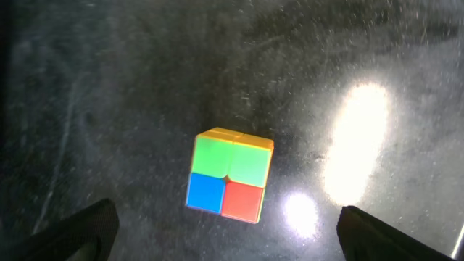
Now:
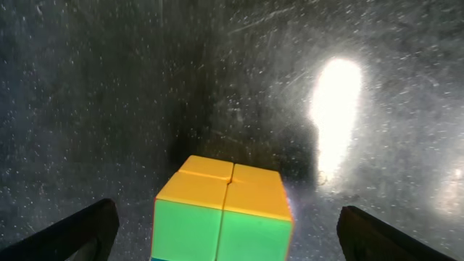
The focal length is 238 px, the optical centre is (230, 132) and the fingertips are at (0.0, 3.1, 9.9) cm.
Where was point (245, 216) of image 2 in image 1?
[246, 148]
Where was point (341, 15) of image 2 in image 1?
[313, 41]
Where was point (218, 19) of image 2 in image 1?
[237, 42]
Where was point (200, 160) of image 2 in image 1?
[222, 129]
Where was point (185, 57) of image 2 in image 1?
[215, 65]
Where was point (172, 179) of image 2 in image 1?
[205, 132]
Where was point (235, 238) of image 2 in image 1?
[240, 159]
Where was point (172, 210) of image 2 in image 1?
[205, 142]
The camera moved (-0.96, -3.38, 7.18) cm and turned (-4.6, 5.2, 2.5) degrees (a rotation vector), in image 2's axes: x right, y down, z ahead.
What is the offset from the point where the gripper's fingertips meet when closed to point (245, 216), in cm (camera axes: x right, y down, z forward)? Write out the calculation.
Match in image 1: (246, 148)
Lens distortion: small
With the camera's turn undone = (246, 148) rotated by (4.6, -5.2, -2.5) degrees = (225, 129)
Disparity in y = 129 - 216 = -87 px
Pixels from centre = 129 - 132 = -3 px
Depth = (focal length · move down - pixels from centre · move ahead) / disparity = (238 · (-3.38) - (-3) · 7.18) / (-87) = (-804.44 - (-21.54)) / (-87) = -782.9 / (-87) = 9.0 cm
Right of the camera = (x - centre x) · depth / focal length = (245 - 230) · 9.0 / 238 = 0.6 cm
Down from the camera = (y - centre y) · depth / focal length = (216 - 132) · 9.0 / 238 = 3.2 cm
From the fingertips = (right, down, depth) - fingertips = (0.6, 3.2, 9.0) - (0.0, 3.1, 9.9) = (0.6, 0.1, -0.9) cm
If I closed now, would that point be between the fingertips? yes
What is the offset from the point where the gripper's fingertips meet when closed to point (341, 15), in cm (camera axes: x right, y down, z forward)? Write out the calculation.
Match in image 1: (313, 41)
Lens distortion: small
With the camera's turn undone = (313, 41) rotated by (4.6, -5.2, -2.5) degrees = (287, 18)
Disparity in x = 287 - 341 = -54 px
Pixels from centre = 287 - 230 = 57 px
Depth = (focal length · move right - pixels from centre · move ahead) / disparity = (238 · (-0.96) - 57 · 7.18) / (-54) = (-228.48 - 409.26) / (-54) = -637.74 / (-54) = 11.8 cm
Right of the camera = (x - centre x) · depth / focal length = (341 - 230) · 11.8 / 238 = 5.5 cm
Down from the camera = (y - centre y) · depth / focal length = (15 - 132) · 11.8 / 238 = -5.8 cm
From the fingertips = (right, down, depth) - fingertips = (5.5, -5.8, 11.8) - (0.0, 3.1, 9.9) = (5.5, -8.9, 1.9) cm
If I closed now, would that point be between the fingertips? no
